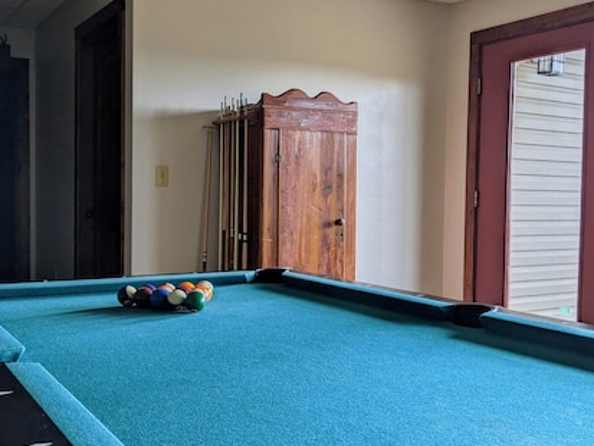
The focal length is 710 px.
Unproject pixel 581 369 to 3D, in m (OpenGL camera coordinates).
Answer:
(0.58, -0.30, -1.42)

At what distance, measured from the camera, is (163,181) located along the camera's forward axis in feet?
12.6

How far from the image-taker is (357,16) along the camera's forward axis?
14.5 feet

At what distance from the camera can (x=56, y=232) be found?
526cm

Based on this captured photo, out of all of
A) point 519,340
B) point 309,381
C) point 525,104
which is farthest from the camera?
point 525,104

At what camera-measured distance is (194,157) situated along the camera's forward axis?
3931mm

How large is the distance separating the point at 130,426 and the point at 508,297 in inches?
147

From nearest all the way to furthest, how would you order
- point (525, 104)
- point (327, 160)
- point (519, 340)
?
point (519, 340)
point (327, 160)
point (525, 104)

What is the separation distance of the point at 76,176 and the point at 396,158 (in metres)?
2.11

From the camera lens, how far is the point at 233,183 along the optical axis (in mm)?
3862

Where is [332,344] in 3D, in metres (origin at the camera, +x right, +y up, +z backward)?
(0.08, -0.28, -1.62)

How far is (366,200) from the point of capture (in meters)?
4.44

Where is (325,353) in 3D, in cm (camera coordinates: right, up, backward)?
(6, -28, -153)

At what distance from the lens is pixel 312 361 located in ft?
4.76

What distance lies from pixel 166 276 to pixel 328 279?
58 centimetres

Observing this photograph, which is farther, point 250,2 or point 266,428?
point 250,2

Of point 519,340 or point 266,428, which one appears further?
point 519,340

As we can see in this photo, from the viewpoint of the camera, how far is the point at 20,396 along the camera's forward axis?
3.22 ft

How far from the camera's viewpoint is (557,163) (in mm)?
4707

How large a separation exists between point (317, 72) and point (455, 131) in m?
1.08

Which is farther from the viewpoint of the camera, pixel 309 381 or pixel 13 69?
pixel 13 69

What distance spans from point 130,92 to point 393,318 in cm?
235

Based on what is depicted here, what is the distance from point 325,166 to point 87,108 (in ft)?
6.01
